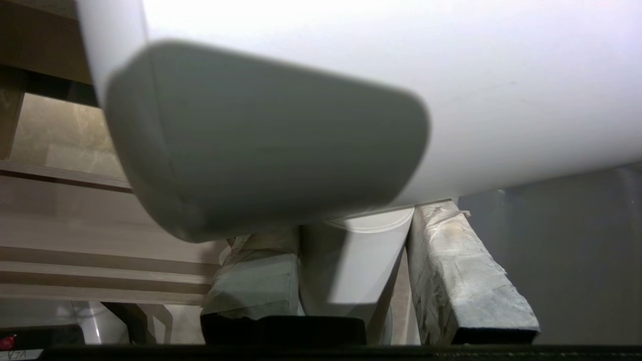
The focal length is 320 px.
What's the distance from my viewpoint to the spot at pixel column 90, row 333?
71.0 cm.
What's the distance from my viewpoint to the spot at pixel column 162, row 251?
74.2 cm.
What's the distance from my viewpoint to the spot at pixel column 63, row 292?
58.5 cm.
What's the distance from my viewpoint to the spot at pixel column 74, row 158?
89.0 cm.
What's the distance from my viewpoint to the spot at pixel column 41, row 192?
66.8 cm.
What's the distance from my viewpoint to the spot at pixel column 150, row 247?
73.4 cm.
